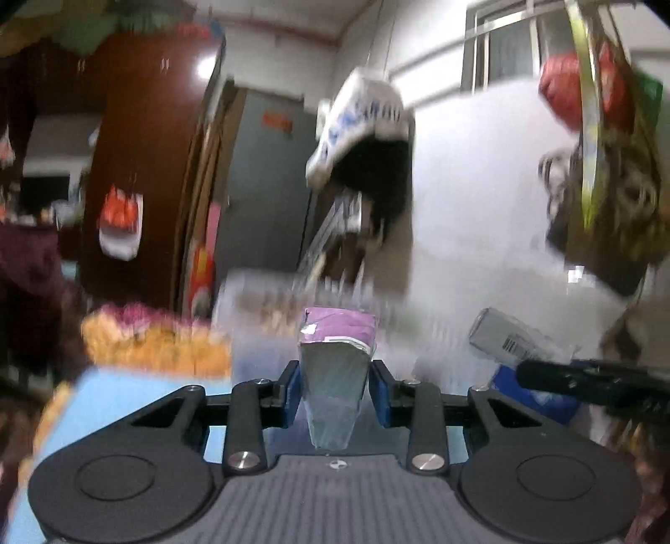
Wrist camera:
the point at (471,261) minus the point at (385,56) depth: -2.0 ft
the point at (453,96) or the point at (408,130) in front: The point at (453,96)
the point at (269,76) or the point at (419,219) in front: The point at (419,219)
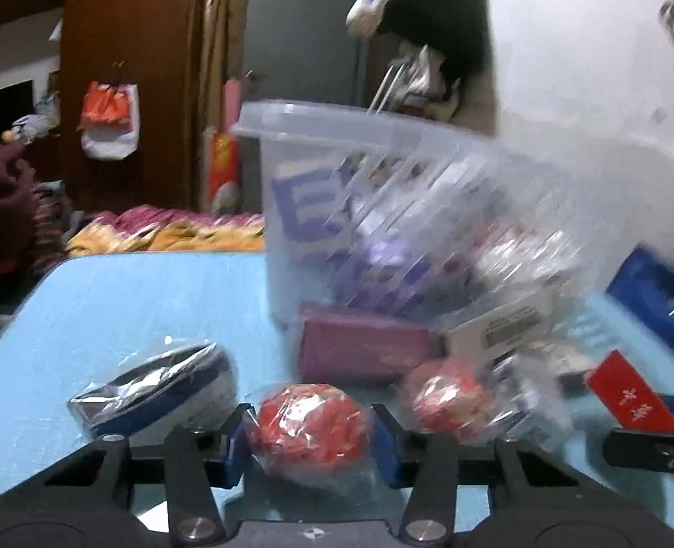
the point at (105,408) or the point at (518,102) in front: The point at (105,408)
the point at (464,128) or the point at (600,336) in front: The point at (600,336)
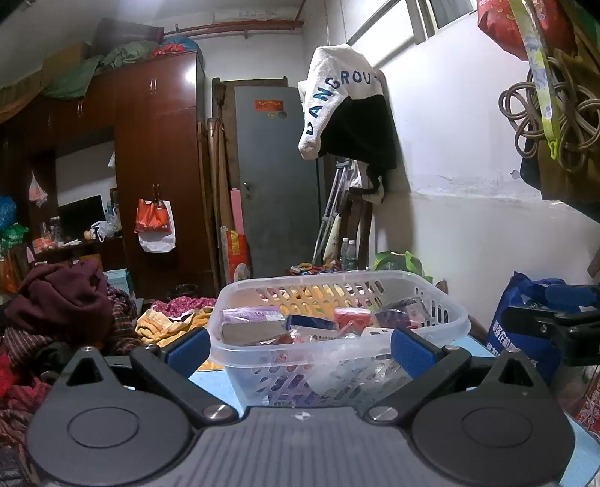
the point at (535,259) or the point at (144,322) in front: The point at (535,259)
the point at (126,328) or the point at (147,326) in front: The point at (126,328)
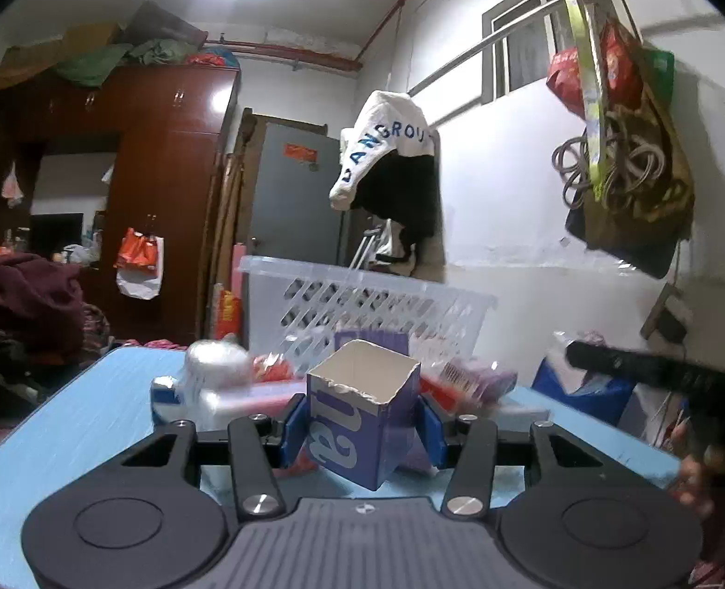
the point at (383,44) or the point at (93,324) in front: The point at (93,324)
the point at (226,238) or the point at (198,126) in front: The point at (198,126)
